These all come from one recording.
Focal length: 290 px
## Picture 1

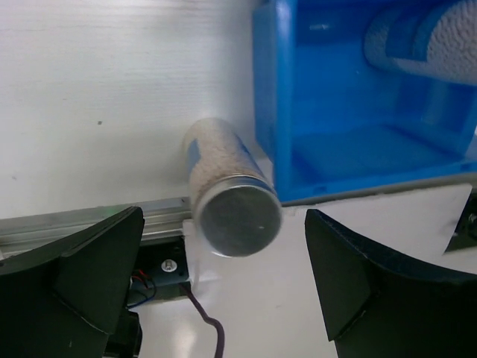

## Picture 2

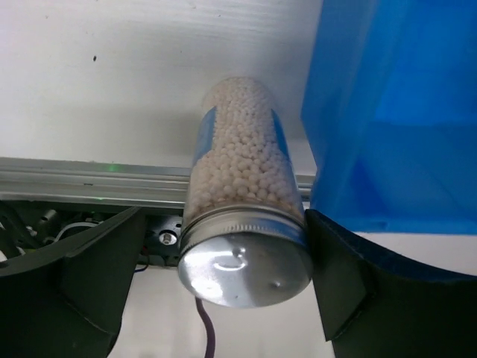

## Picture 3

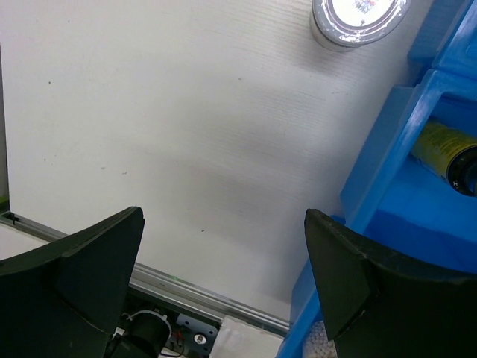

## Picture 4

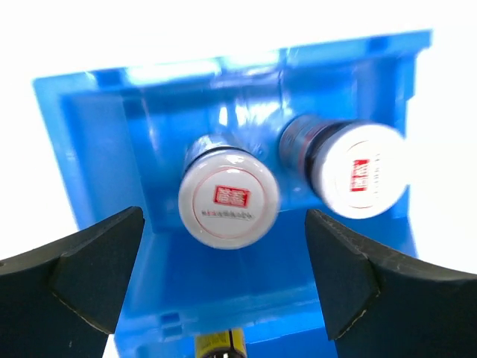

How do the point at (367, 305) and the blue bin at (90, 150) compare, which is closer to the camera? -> The point at (367, 305).
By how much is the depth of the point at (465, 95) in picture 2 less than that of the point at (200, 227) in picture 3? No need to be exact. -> 0.17 metres.
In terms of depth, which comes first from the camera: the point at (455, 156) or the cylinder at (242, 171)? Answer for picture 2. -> The cylinder at (242, 171).
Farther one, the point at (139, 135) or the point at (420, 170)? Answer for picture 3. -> The point at (139, 135).
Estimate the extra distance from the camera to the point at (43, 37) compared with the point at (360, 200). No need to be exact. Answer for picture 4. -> 0.04 metres.
